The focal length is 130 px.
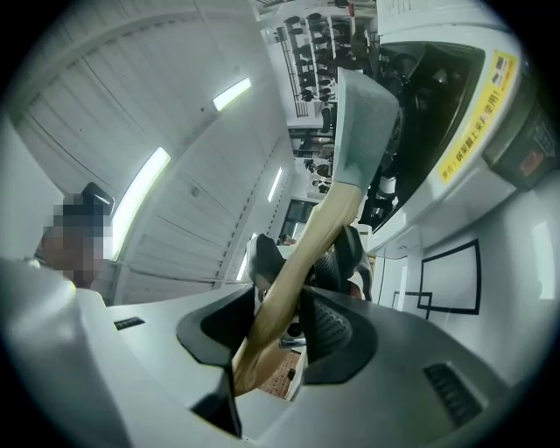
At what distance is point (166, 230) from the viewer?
1.50 metres

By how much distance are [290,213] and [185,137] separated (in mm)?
3370

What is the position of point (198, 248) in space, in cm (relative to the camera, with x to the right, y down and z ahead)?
(-145.8, 46.6, 209.2)

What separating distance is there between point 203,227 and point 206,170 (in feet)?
3.23

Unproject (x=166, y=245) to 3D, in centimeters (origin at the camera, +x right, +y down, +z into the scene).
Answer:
(-162.0, 33.7, 151.9)

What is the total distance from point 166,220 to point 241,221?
1748 millimetres

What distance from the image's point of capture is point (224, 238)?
8.855 feet

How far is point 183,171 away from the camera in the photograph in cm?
157.9

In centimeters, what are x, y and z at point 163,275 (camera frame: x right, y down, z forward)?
(-170.2, 77.5, 145.9)

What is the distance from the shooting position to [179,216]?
1683 millimetres

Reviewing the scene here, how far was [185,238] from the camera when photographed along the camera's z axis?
183.3 centimetres

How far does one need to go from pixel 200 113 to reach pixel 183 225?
68.84 inches

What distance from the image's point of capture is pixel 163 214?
143.0 centimetres

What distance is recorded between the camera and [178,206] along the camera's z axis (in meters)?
1.65

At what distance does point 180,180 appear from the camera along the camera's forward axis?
1.58m

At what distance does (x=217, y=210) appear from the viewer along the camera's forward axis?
239.8cm
